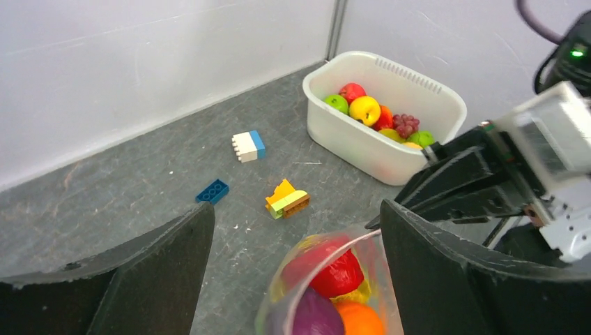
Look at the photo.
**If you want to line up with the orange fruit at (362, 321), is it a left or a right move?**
right

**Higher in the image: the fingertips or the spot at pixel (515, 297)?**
the fingertips

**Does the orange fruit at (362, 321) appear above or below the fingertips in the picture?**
below

